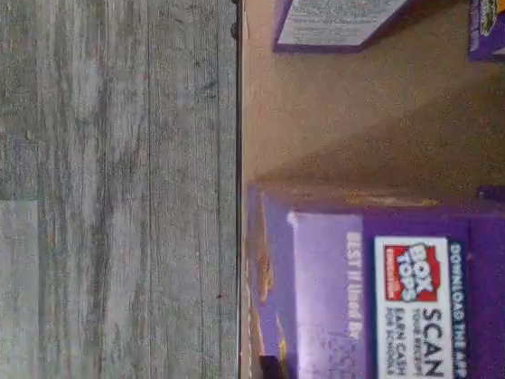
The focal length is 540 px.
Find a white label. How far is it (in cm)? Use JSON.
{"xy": [413, 270], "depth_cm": 9.9}
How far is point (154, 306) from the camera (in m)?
0.374
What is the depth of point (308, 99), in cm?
30.0
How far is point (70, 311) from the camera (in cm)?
37.5
